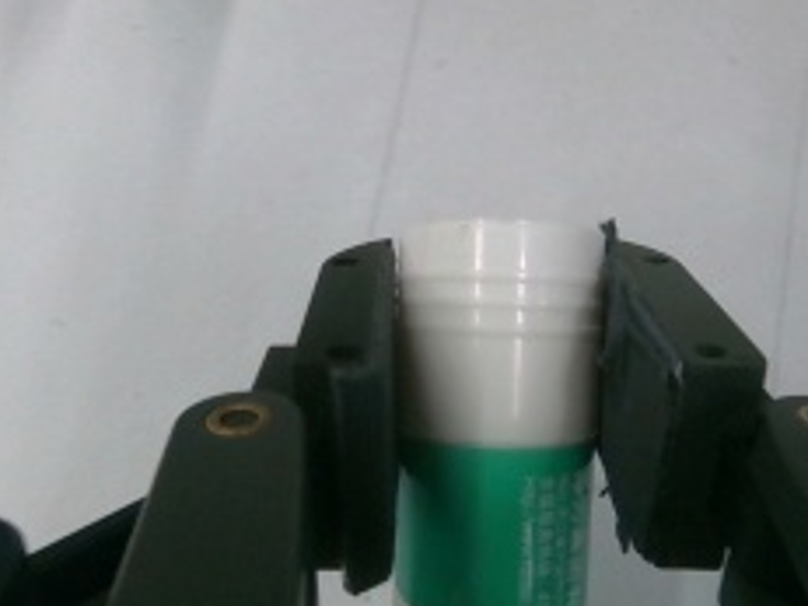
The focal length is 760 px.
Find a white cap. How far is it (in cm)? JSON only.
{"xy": [498, 278], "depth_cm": 9.4}
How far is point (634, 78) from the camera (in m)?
0.176
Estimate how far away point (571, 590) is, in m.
0.100
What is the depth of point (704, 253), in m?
0.164
